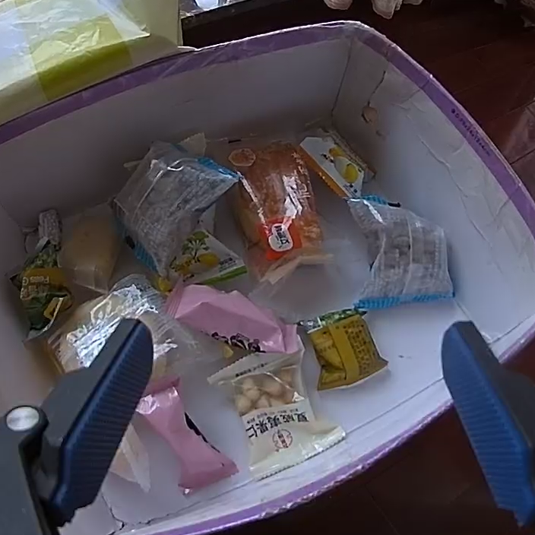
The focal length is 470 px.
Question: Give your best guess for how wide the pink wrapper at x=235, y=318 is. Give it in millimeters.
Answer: 30

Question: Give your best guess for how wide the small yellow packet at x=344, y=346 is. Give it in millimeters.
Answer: 38

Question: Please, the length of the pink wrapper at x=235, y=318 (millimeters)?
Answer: 84

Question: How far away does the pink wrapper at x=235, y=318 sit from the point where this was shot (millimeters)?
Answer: 271

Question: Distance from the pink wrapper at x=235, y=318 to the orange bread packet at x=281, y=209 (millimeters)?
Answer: 78

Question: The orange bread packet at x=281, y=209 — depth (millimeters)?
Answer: 307

